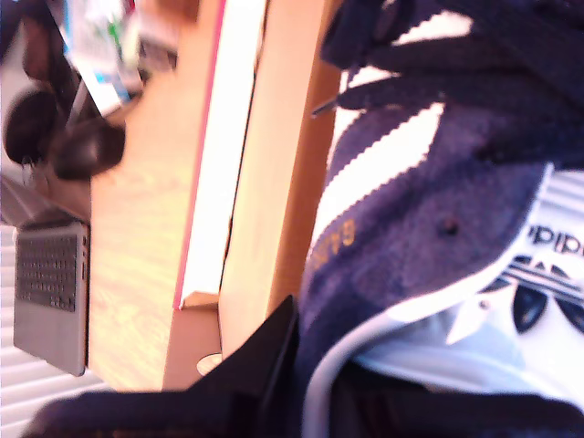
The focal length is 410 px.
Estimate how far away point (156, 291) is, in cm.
50.6
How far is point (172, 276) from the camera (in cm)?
48.7
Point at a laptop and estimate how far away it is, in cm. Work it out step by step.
Pixel: (50, 284)
Opposite edges: (43, 197), (54, 366)
Size in pixels = sqrt((54 - 43)^2 + (366 - 197)^2) = 169 px
Actual size: about 29.8 cm
Depth = focal length * actual size / size in pixels = 410 * 29.8 / 169 = 72.3 cm
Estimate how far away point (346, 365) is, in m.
0.087
